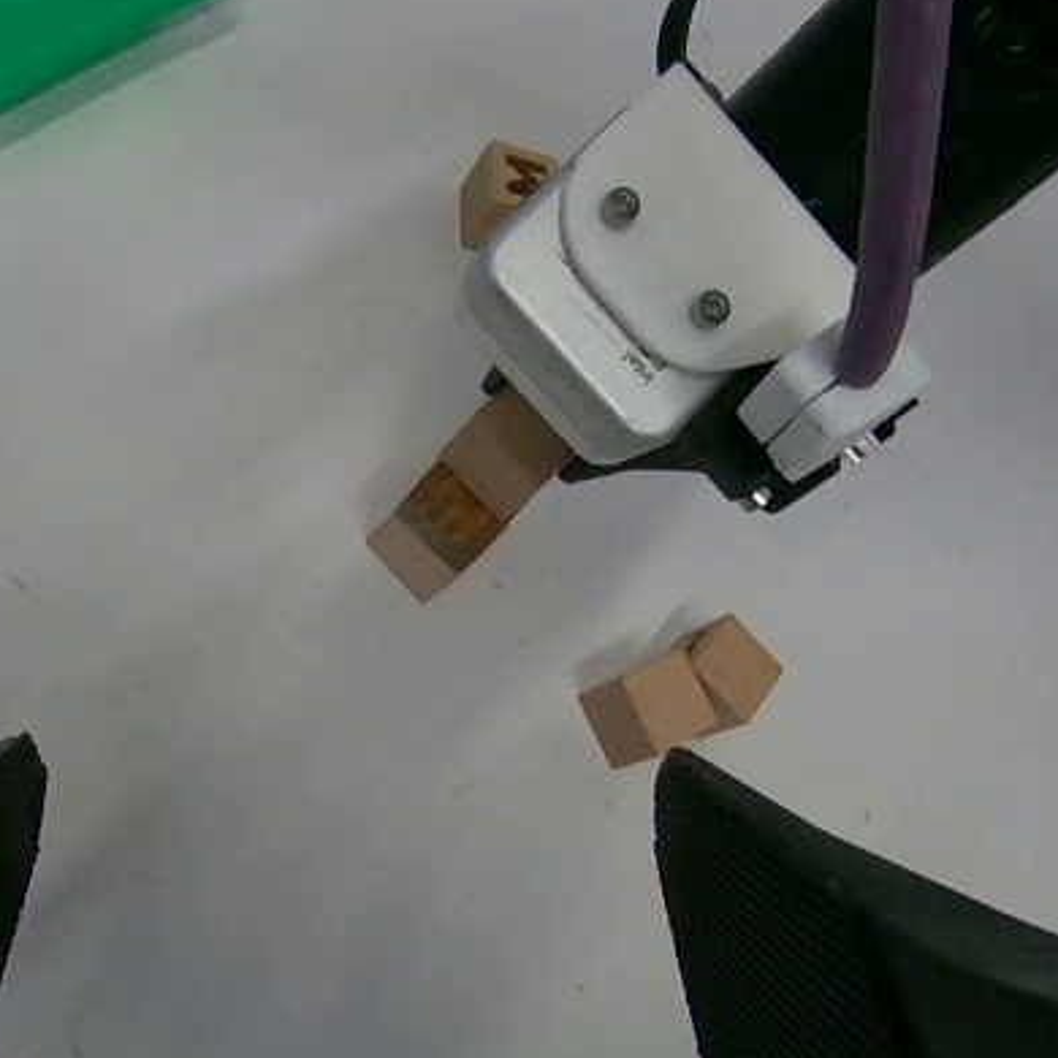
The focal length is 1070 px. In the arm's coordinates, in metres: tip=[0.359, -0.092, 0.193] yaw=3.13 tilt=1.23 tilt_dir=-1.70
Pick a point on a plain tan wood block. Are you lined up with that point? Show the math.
Plain tan wood block: at (733, 665)
Where the gripper would land if it went straight down: (156, 885)
Gap right in the picture: about 0.194 m
Gap up in the picture: about 0.085 m
Picture right, in the arm's axes = (cos(yaw), sin(yaw)) = (cos(3.13), sin(3.13)) = (-1.000, 0.012)
Picture up, in the arm's axes = (-sin(yaw), cos(yaw)) = (-0.012, -1.000)
Move = gap right * picture right + gap up * picture up = 0.194 * (-1.000, 0.012) + 0.085 * (-0.012, -1.000) = (-0.195, -0.083) m
Goal = tip + move = (0.359, -0.092) + (-0.195, -0.083) = (0.164, -0.175) m
Length of the move = sqrt((-0.195)^2 + (-0.083)^2) = 0.212 m
Lined up (within 0.02 m)? 0.212 >= 0.02, so no
